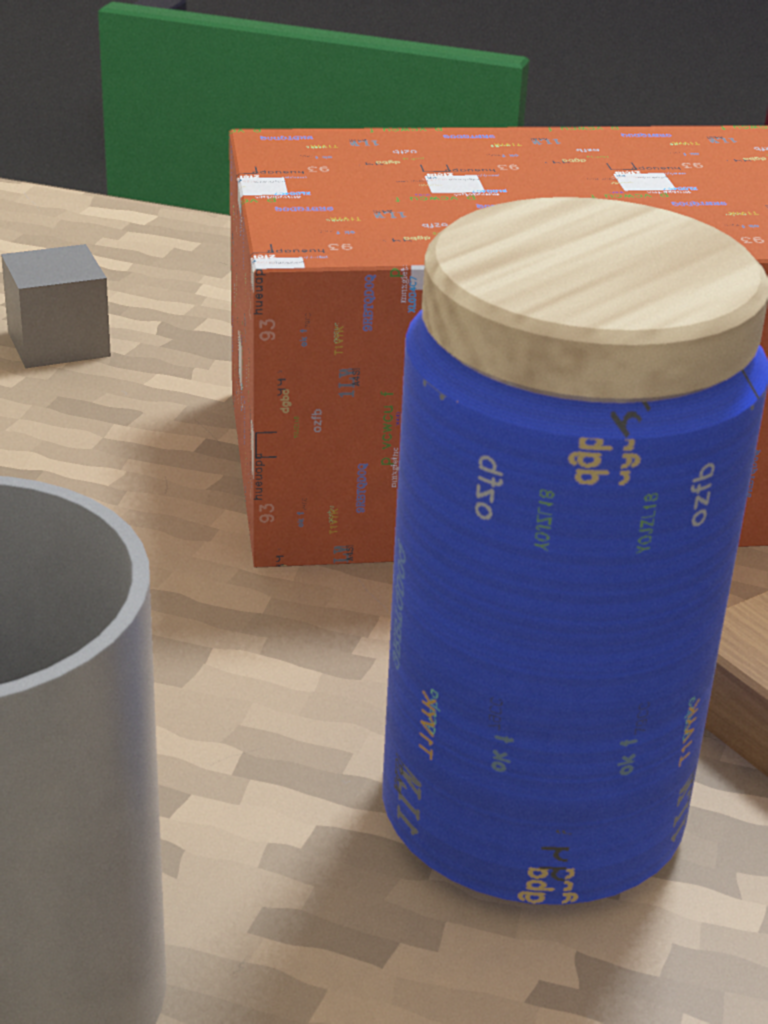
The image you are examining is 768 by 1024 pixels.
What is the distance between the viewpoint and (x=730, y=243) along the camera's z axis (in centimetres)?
33.7

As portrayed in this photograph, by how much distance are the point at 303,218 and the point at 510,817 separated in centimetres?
19.1

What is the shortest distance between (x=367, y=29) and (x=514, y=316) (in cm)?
347.0

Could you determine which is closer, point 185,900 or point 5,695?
point 5,695

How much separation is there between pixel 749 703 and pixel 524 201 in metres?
0.144

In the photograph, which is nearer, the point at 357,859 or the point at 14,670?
the point at 14,670

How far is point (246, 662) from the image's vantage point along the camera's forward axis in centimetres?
45.1

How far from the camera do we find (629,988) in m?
0.360

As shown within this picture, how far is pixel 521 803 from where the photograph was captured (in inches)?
14.04

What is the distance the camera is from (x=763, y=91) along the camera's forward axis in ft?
11.056

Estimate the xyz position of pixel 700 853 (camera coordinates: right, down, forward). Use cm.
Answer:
(7.5, 8.1, 39.6)

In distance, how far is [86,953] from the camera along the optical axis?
0.311m

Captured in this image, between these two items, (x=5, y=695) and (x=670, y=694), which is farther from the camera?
(x=670, y=694)

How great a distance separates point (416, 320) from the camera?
0.344 metres

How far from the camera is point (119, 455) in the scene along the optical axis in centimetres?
54.1

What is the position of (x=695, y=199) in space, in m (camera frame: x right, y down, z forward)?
(0.092, -0.093, 0.493)

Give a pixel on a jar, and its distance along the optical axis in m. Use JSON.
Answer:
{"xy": [566, 539], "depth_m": 0.320}

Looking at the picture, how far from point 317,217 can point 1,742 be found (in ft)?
0.768
